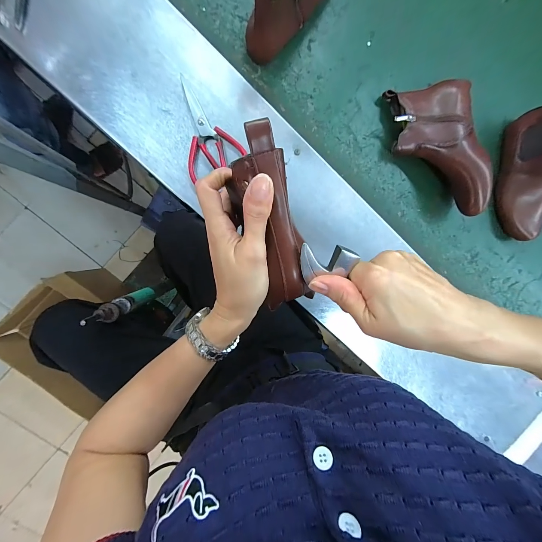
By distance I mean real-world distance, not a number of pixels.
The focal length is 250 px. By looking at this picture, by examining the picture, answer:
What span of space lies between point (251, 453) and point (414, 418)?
0.380 feet

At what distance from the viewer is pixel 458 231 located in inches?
21.13

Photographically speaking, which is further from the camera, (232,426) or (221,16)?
(221,16)

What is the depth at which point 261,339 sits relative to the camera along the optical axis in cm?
46.5

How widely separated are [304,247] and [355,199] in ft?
1.07

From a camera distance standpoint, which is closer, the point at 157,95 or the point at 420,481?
the point at 420,481

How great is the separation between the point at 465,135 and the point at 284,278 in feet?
1.61

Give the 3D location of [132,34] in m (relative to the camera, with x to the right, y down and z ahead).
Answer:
(-0.228, -0.390, 0.411)

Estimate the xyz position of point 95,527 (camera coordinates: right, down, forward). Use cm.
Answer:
(-13.5, 19.7, 19.1)

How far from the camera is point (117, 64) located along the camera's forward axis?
414mm

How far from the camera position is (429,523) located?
13.0 centimetres

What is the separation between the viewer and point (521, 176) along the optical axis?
19.85 inches

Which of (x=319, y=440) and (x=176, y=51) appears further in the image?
(x=176, y=51)

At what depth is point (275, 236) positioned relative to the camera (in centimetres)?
20.4

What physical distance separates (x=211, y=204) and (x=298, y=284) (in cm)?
10.1

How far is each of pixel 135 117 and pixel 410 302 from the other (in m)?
0.50

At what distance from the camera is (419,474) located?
144 millimetres

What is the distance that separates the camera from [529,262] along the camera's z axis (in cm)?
56.3

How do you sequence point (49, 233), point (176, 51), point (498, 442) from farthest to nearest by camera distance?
point (49, 233)
point (498, 442)
point (176, 51)

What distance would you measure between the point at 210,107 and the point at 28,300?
87.3 cm

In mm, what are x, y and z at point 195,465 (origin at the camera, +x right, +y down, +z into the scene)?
(-52, 134, 172)

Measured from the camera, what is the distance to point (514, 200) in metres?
0.52

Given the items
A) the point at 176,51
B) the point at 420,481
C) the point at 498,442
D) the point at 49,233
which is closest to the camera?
the point at 420,481
